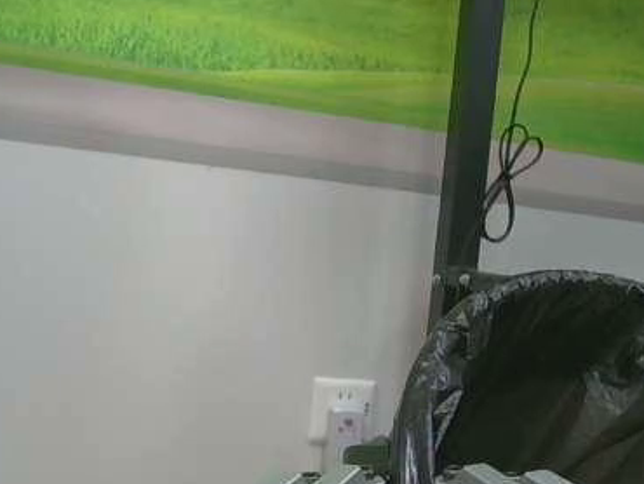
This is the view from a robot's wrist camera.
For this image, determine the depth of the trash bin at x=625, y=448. 0.266 m
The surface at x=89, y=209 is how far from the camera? 0.837 m
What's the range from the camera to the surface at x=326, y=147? 0.897 m
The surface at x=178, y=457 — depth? 0.847 m
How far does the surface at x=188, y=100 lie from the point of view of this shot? 0.864 m
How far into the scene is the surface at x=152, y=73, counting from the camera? 0.857 m
